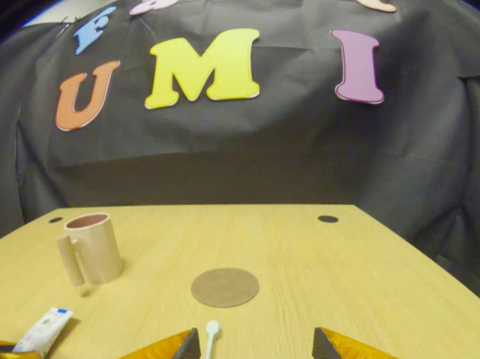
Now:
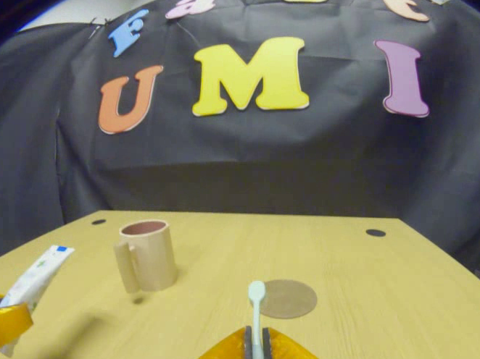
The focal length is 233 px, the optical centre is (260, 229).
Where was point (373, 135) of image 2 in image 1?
[325, 123]
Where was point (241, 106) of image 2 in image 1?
[192, 97]
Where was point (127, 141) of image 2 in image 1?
[82, 137]
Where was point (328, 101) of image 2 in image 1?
[280, 90]
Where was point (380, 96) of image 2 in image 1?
[332, 84]
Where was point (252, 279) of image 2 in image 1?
[196, 269]
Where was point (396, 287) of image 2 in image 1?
[345, 272]
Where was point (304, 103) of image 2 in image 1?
[255, 92]
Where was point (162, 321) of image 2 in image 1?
[106, 312]
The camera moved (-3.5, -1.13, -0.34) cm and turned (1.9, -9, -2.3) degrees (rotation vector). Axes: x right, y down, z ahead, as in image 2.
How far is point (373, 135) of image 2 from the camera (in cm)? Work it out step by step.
Same point in image 1: (325, 123)
Lens distortion: too large to triangulate
Depth by eye: about 55.2 cm
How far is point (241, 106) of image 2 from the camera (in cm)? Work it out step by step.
Same point in image 1: (192, 97)
Lens distortion: too large to triangulate
Depth by eye: about 61.6 cm
